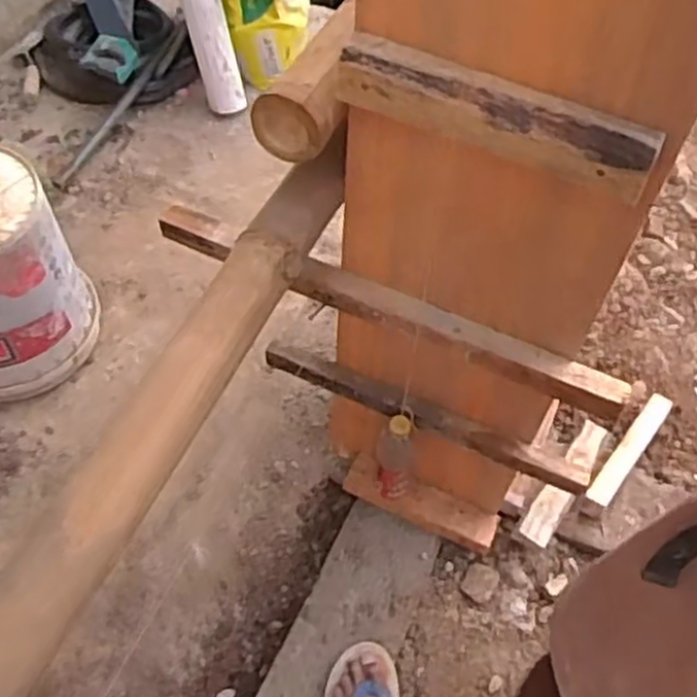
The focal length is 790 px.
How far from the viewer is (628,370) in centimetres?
150.3

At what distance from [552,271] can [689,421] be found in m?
0.78

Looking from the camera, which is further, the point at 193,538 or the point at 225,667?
the point at 193,538

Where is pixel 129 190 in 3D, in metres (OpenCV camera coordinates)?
(-0.494, -0.357, 1.809)

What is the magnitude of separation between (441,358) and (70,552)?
0.59 metres

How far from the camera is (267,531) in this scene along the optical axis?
1381mm

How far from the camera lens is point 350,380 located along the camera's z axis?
112.6 cm

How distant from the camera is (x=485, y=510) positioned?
1.30m

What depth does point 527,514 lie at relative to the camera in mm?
1284

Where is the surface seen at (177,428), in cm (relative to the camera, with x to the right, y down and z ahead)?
(-14.5, 6.8, 69.2)

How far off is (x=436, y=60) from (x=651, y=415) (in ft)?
3.07

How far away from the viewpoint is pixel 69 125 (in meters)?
1.92

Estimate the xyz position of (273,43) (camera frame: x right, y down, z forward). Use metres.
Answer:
(-0.181, -0.737, 1.897)

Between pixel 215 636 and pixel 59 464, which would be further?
pixel 59 464

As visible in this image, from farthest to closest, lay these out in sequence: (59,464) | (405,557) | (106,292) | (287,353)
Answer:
(106,292) > (59,464) > (405,557) > (287,353)

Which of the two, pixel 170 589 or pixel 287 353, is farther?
pixel 170 589

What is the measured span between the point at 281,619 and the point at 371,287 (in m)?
0.63

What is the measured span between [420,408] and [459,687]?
0.45 m

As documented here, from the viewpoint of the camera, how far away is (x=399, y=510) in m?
1.29

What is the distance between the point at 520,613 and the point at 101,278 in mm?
1044

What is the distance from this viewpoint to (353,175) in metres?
0.82

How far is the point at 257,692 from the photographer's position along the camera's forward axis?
1.21 metres

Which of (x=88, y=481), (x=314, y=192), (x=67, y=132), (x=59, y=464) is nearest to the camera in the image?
(x=88, y=481)
